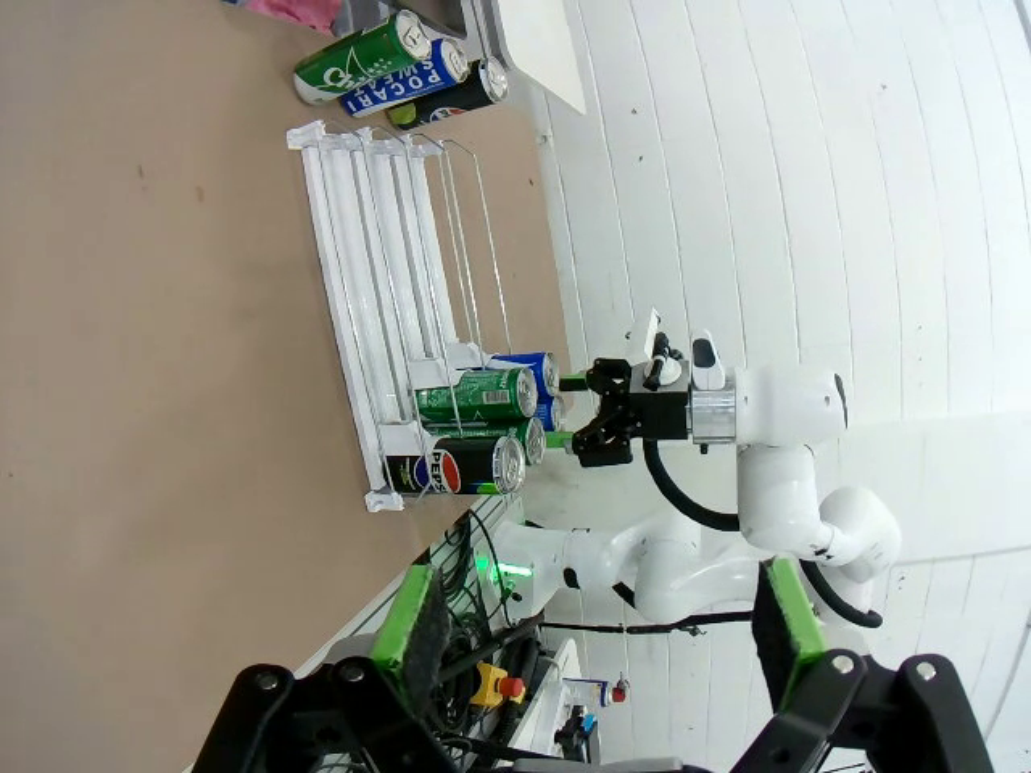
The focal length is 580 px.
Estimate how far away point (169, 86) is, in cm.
35.2
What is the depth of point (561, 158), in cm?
195.7
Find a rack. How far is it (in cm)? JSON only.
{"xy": [371, 200], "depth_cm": 58.1}
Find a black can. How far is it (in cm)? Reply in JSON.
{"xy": [467, 466], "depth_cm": 53.1}
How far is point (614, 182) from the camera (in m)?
1.905
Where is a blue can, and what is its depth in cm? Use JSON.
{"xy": [445, 68], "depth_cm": 53.3}
